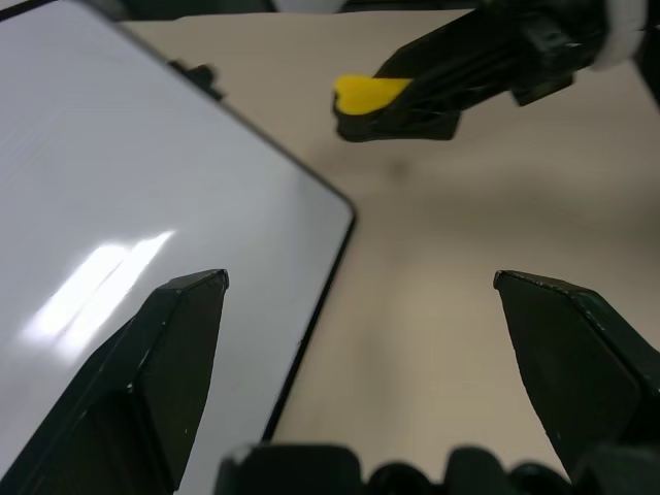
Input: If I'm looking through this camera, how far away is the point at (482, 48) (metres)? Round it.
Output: 0.17 m
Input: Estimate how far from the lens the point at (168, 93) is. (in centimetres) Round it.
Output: 21 cm
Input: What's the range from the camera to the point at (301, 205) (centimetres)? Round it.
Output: 22 cm
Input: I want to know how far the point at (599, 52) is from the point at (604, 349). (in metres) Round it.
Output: 0.16 m
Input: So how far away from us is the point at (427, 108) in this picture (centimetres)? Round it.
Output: 19 cm
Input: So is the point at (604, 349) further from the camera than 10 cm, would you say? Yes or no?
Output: no
